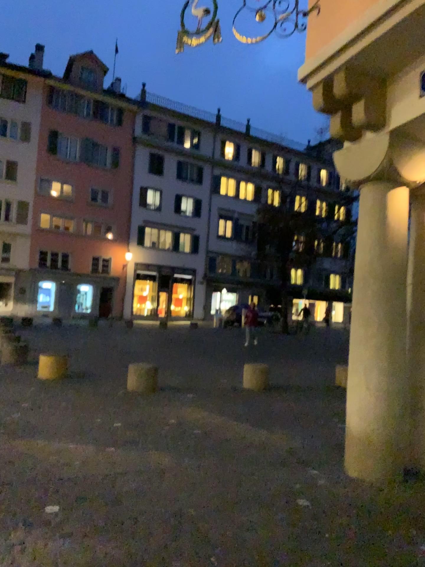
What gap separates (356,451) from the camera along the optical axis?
4.12 metres

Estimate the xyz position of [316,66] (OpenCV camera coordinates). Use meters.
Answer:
(0.93, -1.88, 4.20)

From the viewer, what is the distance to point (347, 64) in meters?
3.84

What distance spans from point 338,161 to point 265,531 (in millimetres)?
3264

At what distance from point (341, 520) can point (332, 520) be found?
63 millimetres

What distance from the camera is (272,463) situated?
4367 millimetres

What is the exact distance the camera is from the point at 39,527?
2848 millimetres

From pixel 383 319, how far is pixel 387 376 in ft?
1.69

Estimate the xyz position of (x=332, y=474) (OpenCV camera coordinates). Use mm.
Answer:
(1073, 1752, 4195)

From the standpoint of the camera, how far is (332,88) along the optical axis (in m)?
4.23

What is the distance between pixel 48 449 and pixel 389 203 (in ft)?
12.7

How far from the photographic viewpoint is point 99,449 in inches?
173

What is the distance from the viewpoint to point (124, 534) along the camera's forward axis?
281 cm

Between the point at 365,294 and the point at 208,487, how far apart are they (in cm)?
216

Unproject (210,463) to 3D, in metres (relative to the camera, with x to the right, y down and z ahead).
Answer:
(-0.01, 1.65, 4.20)

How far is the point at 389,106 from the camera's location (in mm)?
3963

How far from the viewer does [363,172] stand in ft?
14.3
